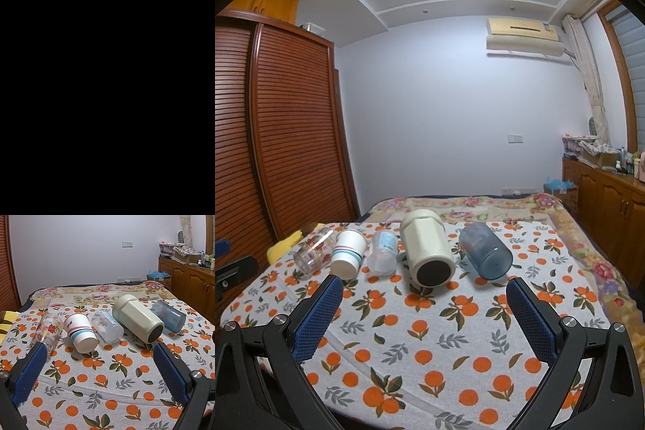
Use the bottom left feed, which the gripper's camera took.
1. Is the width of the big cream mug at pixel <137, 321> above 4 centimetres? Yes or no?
yes
